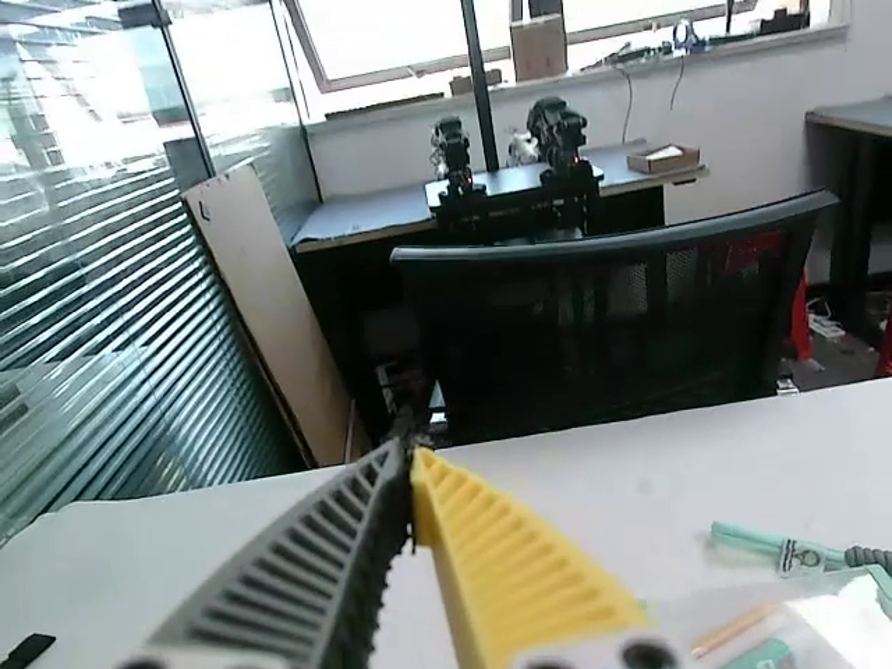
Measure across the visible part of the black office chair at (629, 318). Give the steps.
Real span ≈ 42.9 cm
Opposite edges: (424, 346), (781, 299)
Span in pixels = √((781 - 424)² + (346 - 299)²) = 360 px
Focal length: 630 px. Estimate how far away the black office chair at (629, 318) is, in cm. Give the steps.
Distance from the camera = focal length × real span / span in pixels = 630 × 42.9 / 360 = 75.1 cm
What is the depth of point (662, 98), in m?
2.07
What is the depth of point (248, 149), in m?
1.52
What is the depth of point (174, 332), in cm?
109.3
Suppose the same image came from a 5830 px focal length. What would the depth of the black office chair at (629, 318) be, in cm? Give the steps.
Distance from the camera = focal length × real span / span in pixels = 5830 × 42.9 / 360 = 694.7 cm
